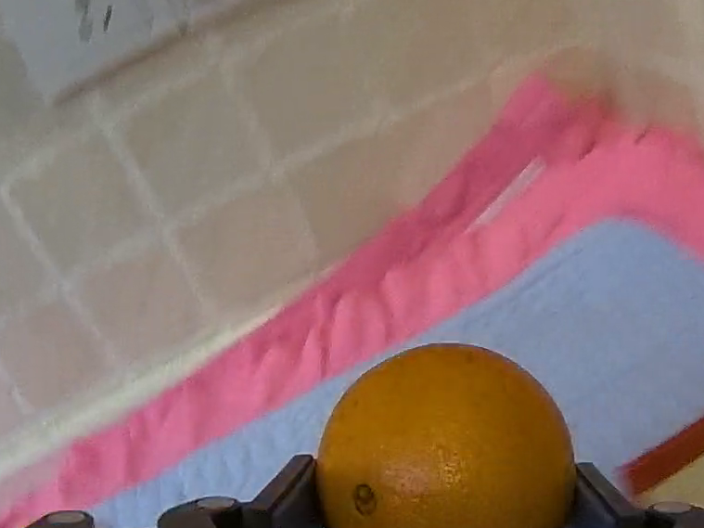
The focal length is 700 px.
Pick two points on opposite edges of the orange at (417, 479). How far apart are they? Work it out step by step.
Physical span ≈ 4.7 cm
Edge pixels: (319, 496), (573, 454)
Span in the image = sqrt((573 - 319)^2 + (496 - 454)^2) = 257 px
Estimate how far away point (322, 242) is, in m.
0.428
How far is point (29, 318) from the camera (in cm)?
36.9
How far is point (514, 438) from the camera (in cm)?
11.7
